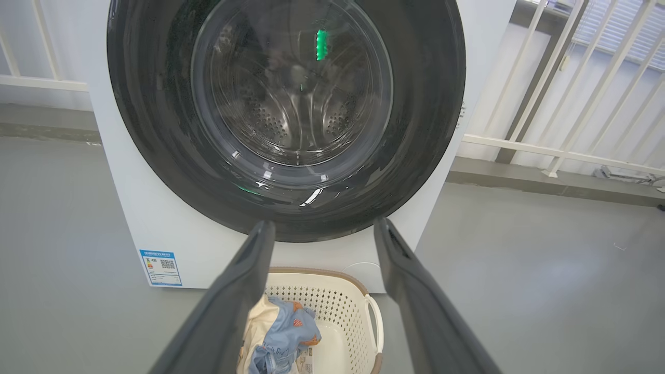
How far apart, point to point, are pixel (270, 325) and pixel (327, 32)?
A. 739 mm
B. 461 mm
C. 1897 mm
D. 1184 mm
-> B. 461 mm
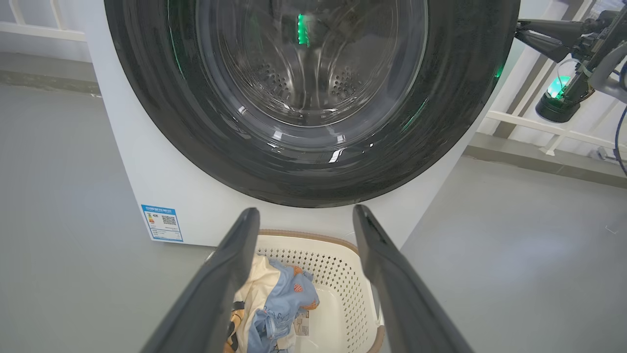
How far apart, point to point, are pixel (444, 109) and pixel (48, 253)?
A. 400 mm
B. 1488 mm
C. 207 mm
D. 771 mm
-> D. 771 mm
